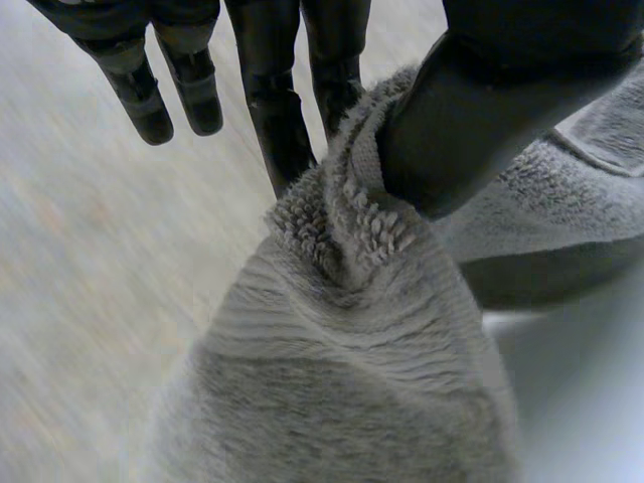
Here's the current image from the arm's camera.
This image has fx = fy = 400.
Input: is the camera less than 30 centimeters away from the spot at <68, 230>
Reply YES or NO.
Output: NO
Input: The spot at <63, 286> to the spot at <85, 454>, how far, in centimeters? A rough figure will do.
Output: approximately 23 centimeters
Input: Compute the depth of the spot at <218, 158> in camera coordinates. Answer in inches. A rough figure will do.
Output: approximately 24 inches
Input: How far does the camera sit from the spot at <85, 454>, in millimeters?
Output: approximately 534 millimeters
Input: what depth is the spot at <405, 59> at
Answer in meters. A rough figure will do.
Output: approximately 0.75 meters
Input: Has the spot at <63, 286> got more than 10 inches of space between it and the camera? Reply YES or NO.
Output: YES
